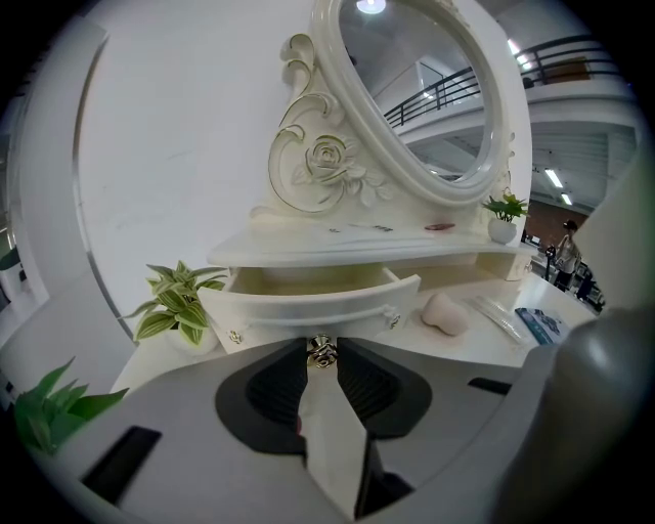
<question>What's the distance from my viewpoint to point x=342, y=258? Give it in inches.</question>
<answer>4.8in.</answer>
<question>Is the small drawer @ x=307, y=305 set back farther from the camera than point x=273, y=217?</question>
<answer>No.</answer>
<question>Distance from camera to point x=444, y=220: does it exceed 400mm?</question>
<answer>No.</answer>
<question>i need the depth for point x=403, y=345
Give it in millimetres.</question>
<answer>137mm.</answer>
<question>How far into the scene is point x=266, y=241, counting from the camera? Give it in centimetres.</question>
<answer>14.6cm.</answer>
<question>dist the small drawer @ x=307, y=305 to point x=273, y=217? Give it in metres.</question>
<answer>0.171m.</answer>
